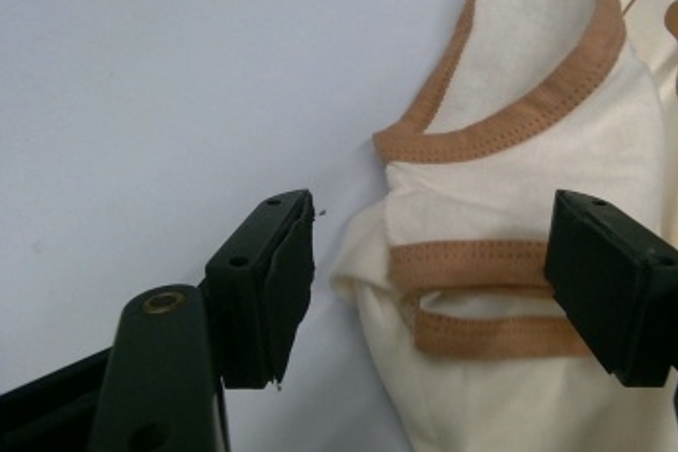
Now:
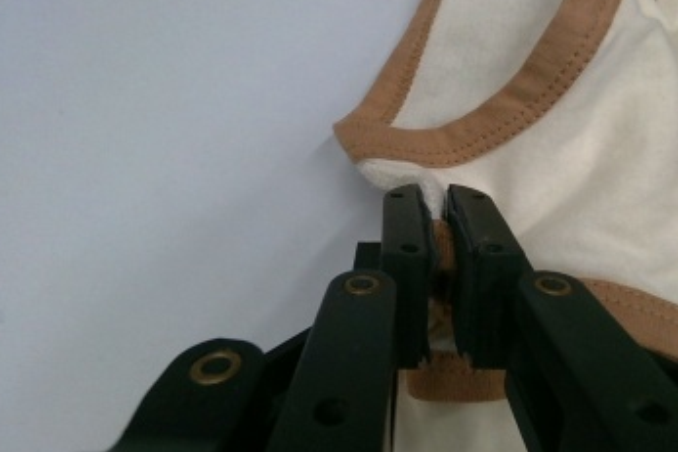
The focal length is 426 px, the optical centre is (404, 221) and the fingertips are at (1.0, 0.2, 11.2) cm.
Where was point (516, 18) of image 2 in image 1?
[533, 51]
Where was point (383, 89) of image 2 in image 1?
[420, 106]
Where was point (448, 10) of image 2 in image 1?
[475, 41]
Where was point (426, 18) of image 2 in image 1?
[457, 47]
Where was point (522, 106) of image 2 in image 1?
[538, 115]
